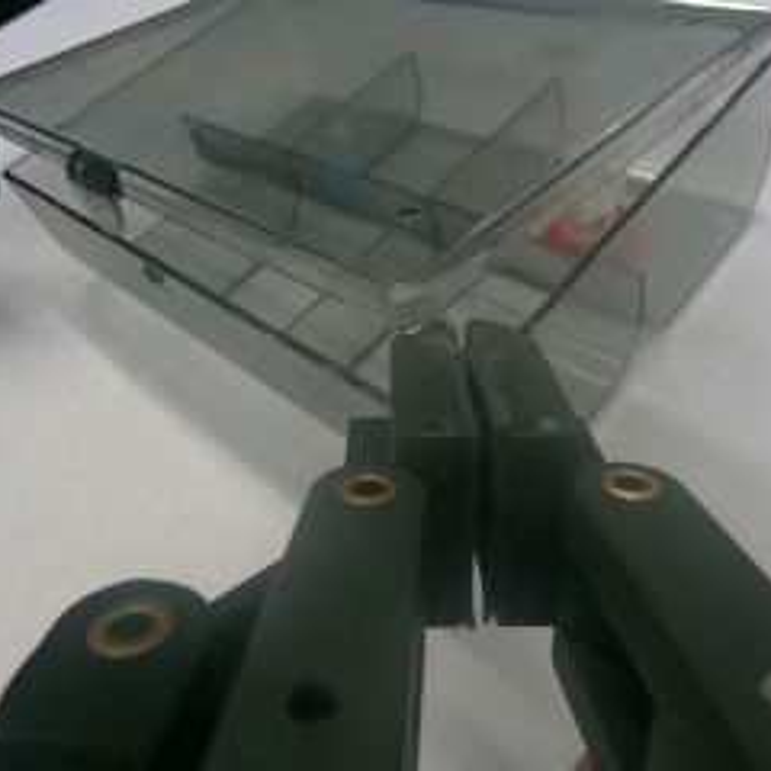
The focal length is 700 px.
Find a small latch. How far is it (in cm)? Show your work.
Location: (97, 175)
Edges: (80, 150), (121, 230)
Size in the image = sqrt((121 - 80)^2 + (230 - 150)^2) = 90 px
Physical size: about 2.1 cm
Distance from the camera = focal length * physical size / size in the image = 700 * 2.1 / 90 = 16.3 cm
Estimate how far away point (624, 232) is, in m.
0.118
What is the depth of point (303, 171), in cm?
21.3
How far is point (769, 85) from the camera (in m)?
0.149
